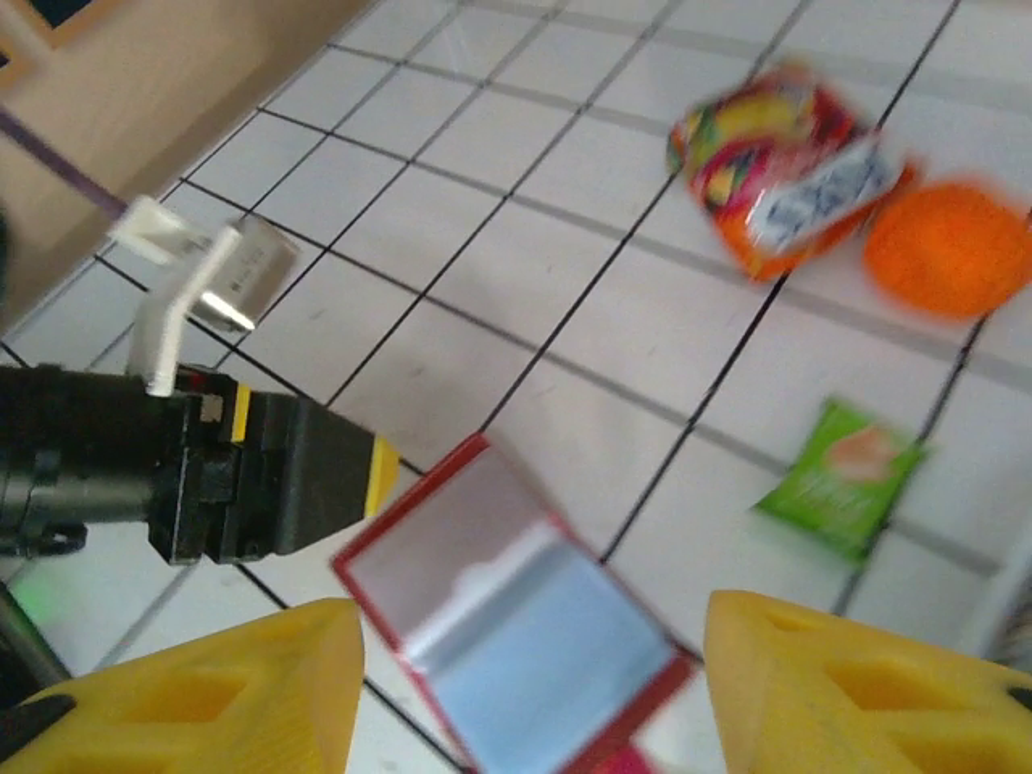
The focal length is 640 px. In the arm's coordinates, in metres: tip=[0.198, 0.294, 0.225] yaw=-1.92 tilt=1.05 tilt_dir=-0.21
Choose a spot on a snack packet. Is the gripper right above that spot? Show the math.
Snack packet: pixel (786, 170)
Spot straight below the gripper: (652, 738)
Error right in the picture ≈ 0.112 m
Error up in the picture ≈ 0.276 m
Picture right, in the arm's axes = (cos(yaw), sin(yaw)) = (cos(-1.92), sin(-1.92)) = (-0.342, -0.940)
Picture up, in the arm's axes = (-sin(yaw), cos(yaw)) = (0.940, -0.342)
Move = error right × picture right + error up × picture up = 0.112 × (-0.342, -0.940) + 0.276 × (0.940, -0.342) = (0.221, -0.200) m
New position = tip + move = (0.198, 0.294) + (0.221, -0.200) = (0.419, 0.094) m
Length of the move = √(0.221² + (-0.200)²) = 0.298 m
Lined up (within 0.02 m)? 0.298 ≥ 0.02, so no
